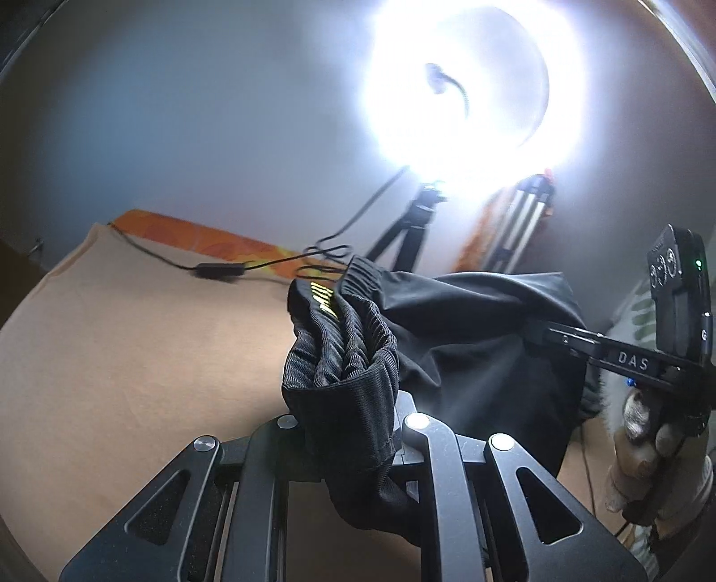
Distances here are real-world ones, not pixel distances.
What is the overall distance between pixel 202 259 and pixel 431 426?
0.37 metres

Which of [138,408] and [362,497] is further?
[138,408]

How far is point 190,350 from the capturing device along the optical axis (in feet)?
0.78

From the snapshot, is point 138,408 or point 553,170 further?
point 553,170

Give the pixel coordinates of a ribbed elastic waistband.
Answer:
(345, 354)

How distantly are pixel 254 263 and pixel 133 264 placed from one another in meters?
0.19

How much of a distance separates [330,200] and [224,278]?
199 millimetres

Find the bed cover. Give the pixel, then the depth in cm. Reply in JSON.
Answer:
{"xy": [134, 358], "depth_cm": 19.9}

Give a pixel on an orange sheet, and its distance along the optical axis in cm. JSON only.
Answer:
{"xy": [202, 235], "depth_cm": 39.5}

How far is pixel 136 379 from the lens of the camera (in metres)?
0.19

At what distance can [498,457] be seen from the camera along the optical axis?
0.06 m

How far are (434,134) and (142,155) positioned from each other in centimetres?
48.8

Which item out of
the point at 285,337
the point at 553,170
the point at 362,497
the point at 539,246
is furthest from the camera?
the point at 539,246

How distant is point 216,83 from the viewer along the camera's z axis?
277 millimetres

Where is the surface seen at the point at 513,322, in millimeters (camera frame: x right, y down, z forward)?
(118, 18, 177)

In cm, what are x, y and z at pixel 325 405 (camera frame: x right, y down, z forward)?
(-0.7, 2.8, 6.8)

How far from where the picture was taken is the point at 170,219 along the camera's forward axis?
15.57 inches

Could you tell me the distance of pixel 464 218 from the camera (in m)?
0.41

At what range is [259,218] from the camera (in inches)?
16.58

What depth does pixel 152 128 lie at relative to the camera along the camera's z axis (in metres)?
0.30

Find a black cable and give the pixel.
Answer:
[216, 267]

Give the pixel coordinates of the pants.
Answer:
(470, 340)
